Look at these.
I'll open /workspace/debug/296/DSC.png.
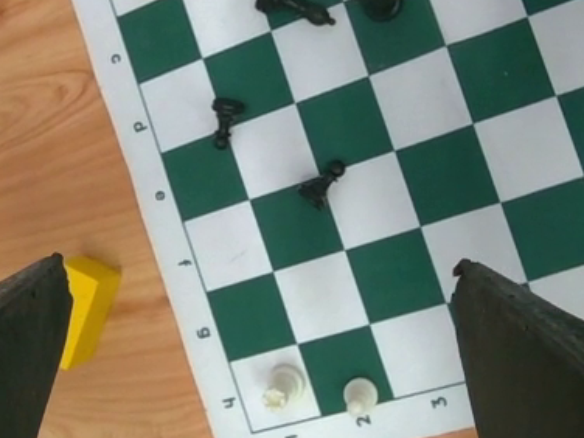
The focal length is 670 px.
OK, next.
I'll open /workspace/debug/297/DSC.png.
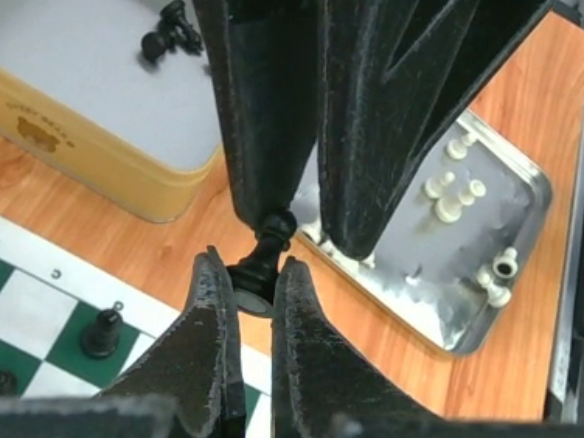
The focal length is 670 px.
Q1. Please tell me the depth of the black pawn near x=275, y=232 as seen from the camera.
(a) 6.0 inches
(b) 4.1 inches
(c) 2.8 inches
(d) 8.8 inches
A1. (a)

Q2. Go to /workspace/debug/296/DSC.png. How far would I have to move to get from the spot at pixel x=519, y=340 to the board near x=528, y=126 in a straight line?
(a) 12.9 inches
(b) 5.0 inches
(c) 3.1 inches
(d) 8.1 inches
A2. (d)

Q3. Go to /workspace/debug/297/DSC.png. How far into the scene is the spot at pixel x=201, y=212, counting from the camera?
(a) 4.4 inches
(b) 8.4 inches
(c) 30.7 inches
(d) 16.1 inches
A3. (d)

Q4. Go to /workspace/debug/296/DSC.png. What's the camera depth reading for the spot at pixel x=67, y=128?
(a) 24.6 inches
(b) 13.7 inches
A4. (b)

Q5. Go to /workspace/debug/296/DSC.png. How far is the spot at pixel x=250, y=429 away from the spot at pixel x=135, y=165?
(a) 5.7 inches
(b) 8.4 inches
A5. (a)

